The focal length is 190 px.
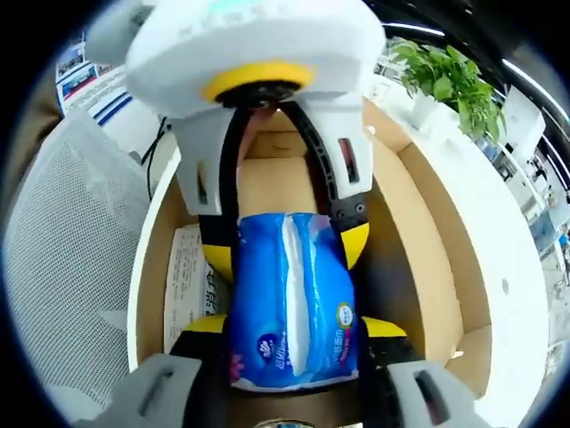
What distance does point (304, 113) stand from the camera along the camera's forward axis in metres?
0.079

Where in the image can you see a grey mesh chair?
(67, 267)

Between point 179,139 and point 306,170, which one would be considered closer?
point 179,139

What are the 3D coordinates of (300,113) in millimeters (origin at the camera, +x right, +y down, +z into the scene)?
(3, -57, 79)

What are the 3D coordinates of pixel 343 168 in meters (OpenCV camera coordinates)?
(0.027, -0.034, 0.096)

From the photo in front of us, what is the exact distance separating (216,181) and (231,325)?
0.081m

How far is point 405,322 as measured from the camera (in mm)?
100

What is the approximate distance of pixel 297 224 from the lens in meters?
0.124

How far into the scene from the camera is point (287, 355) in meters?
0.076

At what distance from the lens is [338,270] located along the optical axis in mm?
117

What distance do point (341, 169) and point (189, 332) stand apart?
0.386 ft

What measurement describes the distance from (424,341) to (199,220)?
0.165m

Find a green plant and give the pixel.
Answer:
(450,76)

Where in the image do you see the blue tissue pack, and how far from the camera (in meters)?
(292, 303), 0.093 meters

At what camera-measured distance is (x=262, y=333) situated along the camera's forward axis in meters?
0.082

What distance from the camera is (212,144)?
0.082m

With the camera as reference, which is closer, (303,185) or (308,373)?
(308,373)

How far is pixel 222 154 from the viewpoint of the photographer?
0.284ft

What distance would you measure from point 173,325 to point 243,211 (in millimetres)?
143

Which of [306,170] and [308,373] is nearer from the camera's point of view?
[308,373]
